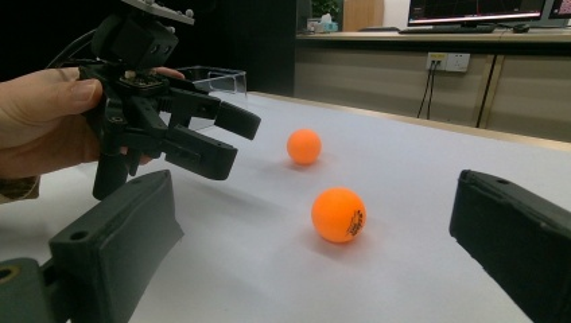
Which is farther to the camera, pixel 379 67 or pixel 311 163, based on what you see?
pixel 379 67

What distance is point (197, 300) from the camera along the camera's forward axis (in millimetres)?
181

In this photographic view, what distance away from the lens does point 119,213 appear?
6.7 cm

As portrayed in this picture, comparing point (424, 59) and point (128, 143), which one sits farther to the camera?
point (424, 59)

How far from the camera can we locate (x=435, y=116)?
1.472 m

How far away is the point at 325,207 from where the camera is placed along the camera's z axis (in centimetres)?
20.5

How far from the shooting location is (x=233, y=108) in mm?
266

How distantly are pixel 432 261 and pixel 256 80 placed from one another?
3.383ft

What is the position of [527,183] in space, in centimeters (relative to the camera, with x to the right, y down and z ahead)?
(23.6, 2.2, 28.3)

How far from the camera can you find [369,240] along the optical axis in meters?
0.223

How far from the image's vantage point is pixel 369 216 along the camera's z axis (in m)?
0.250

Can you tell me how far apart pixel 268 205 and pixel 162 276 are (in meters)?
0.107

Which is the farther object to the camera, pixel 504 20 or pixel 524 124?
pixel 504 20

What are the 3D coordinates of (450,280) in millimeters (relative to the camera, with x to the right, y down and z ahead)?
(106, 76, 186)

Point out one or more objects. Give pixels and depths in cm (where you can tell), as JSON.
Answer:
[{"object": "monitor", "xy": [474, 11]}, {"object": "socket", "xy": [453, 62], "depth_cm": 131.0}]

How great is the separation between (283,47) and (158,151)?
3.589 ft

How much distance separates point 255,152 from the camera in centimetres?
38.1

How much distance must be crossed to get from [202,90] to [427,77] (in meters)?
1.430
